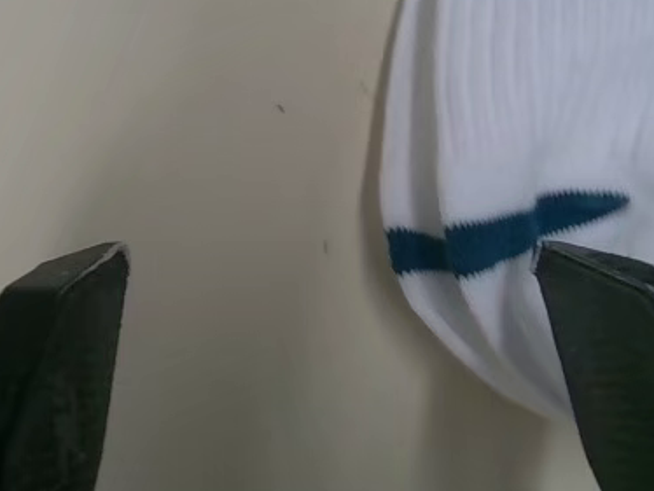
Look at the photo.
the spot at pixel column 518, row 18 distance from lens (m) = 0.133
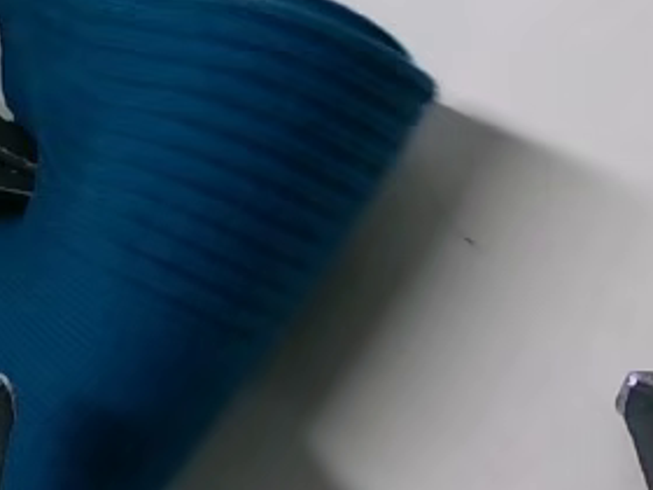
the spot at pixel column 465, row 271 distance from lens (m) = 0.124
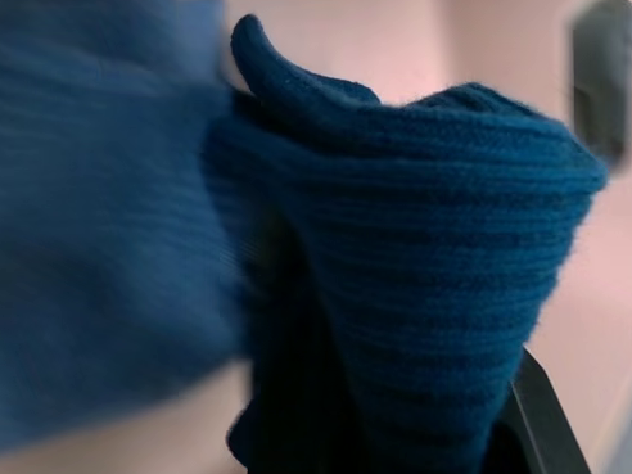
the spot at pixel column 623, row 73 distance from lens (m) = 0.166
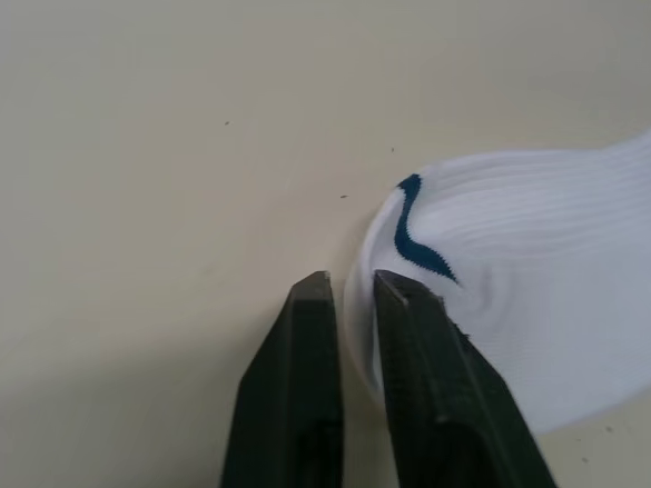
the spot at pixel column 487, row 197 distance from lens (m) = 0.127
